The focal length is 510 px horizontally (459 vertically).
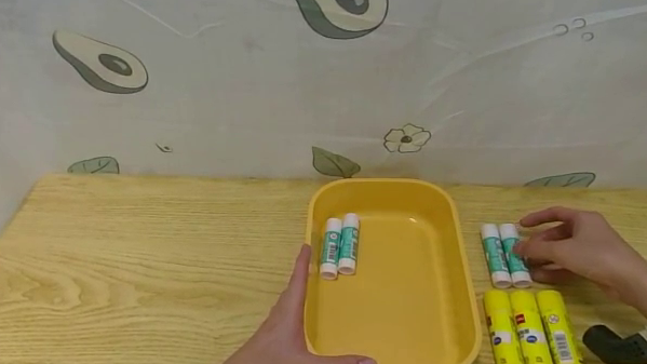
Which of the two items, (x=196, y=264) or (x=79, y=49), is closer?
(x=79, y=49)

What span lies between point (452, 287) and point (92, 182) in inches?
19.36

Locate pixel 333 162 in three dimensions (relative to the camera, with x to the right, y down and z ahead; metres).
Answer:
(0.012, -0.027, 0.652)

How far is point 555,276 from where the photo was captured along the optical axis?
1.863 ft

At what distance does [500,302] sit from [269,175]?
12.71 inches

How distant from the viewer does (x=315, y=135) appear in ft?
1.994

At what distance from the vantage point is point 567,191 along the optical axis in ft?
2.146

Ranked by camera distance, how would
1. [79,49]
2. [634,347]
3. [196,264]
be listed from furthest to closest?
1. [196,264]
2. [79,49]
3. [634,347]

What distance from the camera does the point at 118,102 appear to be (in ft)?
1.957

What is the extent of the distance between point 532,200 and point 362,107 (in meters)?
0.252

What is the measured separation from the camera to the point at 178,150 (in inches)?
26.03

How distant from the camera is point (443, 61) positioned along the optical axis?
1.626ft

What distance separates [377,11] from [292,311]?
0.314 meters

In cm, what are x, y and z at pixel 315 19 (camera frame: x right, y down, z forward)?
(-0.7, -16.7, 46.1)

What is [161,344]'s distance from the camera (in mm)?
551

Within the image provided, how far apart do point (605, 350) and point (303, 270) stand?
0.268m

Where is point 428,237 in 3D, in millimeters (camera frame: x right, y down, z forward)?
(123, 70, 622)

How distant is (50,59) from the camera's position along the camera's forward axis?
0.542 metres

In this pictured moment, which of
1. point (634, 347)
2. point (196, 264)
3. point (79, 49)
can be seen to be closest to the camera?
point (634, 347)

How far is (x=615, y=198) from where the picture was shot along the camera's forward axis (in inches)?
25.31

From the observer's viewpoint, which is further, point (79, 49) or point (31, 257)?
point (31, 257)

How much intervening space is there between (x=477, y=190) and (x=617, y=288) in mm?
216
